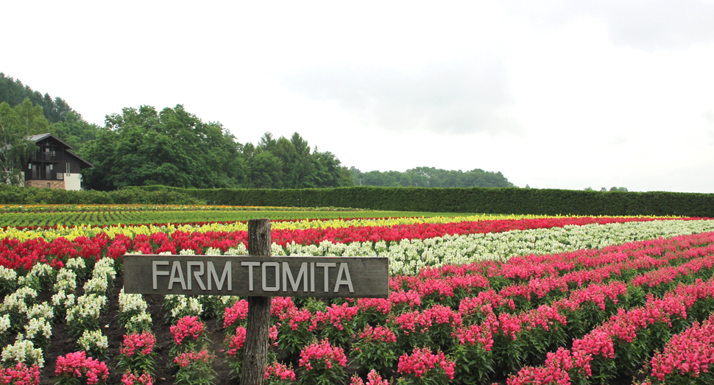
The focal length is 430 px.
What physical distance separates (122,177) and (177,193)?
17554mm

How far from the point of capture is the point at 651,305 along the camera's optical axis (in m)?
4.42

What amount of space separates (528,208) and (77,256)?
2386cm

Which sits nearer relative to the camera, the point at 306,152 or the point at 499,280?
the point at 499,280

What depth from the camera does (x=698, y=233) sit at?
12.7 metres

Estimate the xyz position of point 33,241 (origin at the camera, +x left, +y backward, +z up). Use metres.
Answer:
(5.20, -6.94, -0.78)

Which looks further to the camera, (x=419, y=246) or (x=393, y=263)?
(x=419, y=246)

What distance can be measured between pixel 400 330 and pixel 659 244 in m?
8.06

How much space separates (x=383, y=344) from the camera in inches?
145

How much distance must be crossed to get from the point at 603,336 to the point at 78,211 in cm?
2398

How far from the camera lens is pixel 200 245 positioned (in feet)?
24.6

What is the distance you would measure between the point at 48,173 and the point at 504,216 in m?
55.1

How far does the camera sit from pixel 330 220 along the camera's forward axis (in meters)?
15.6

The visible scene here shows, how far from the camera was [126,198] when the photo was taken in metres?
32.6

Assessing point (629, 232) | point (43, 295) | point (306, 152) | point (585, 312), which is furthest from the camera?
point (306, 152)

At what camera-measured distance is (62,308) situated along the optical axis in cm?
488

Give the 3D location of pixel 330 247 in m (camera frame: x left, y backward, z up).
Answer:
(0.49, -7.95, -1.02)

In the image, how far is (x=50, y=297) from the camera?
217 inches

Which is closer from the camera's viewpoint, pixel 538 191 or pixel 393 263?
pixel 393 263

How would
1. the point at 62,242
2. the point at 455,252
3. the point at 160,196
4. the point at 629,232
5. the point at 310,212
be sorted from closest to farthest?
the point at 62,242
the point at 455,252
the point at 629,232
the point at 310,212
the point at 160,196

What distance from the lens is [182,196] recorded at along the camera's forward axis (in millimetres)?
35531

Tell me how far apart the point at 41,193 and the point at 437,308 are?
110 feet

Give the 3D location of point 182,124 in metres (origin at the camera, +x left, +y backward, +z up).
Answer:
(20.40, -50.41, 7.99)
